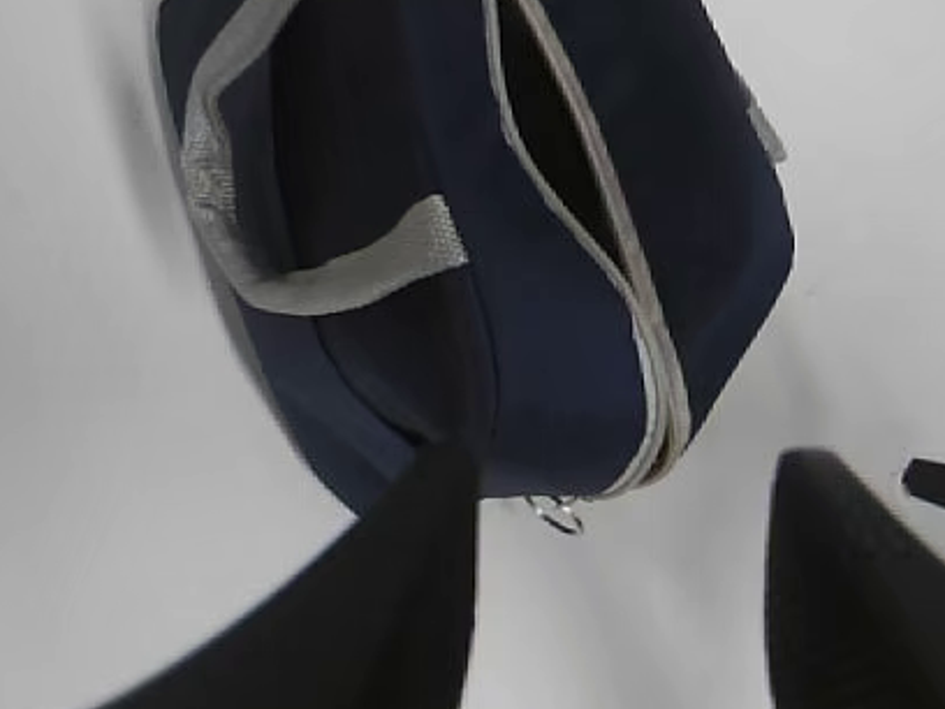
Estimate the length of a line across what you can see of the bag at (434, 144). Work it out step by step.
Real size ≈ 18.6 cm
Edges: (202, 242), (712, 27)
Size in pixels = √((712 − 202)² + (242 − 27)²) = 553 px
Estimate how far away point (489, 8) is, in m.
0.358
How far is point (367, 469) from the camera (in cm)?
43.4
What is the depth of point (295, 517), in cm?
46.5
